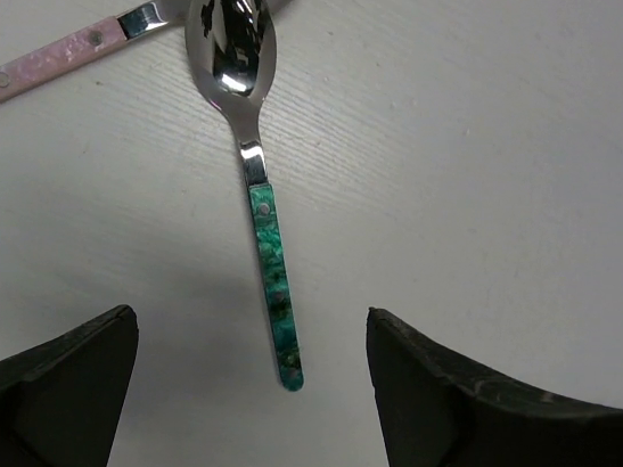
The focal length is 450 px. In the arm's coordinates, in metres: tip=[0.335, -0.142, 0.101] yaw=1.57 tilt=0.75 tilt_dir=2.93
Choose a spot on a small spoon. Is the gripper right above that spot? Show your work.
Small spoon: pixel (230, 30)
Going straight down, the gripper lands at: (224, 272)
Gap right in the picture ≈ 0.001 m
Gap up in the picture ≈ 0.111 m
Picture right, in the arm's axes = (cos(yaw), sin(yaw)) = (cos(1.57), sin(1.57)) = (0.001, 1.000)
Picture up, in the arm's axes = (-sin(yaw), cos(yaw)) = (-1.000, 0.001)
Move = gap right * picture right + gap up * picture up = 0.001 * (0.001, 1.000) + 0.111 * (-1.000, 0.001) = (-0.111, 0.001) m
Target = tip + move = (0.335, -0.142) + (-0.111, 0.001) = (0.224, -0.141) m
Distance to move = sqrt((-0.111)^2 + 0.001^2) = 0.111 m
Lined up (within 0.02 m)? 0.111 >= 0.02, so no
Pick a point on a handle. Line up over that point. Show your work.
Handle: pixel (276, 285)
Going straight down, the gripper lands at: (224, 272)
Gap right in the picture ≈ 0.026 m
Gap up in the picture ≈ -0.006 m
Picture right, in the arm's axes = (cos(yaw), sin(yaw)) = (cos(1.57), sin(1.57)) = (0.001, 1.000)
Picture up, in the arm's axes = (-sin(yaw), cos(yaw)) = (-1.000, 0.001)
Move = gap right * picture right + gap up * picture up = 0.026 * (0.001, 1.000) + (-0.006) * (-1.000, 0.001) = (0.006, 0.026) m
Target = tip + move = (0.335, -0.142) + (0.006, 0.026) = (0.341, -0.116) m
Distance to move = sqrt(0.006^2 + 0.026^2) = 0.027 m
Lined up before moving (within 0.02 m)? 0.027 >= 0.02, so no
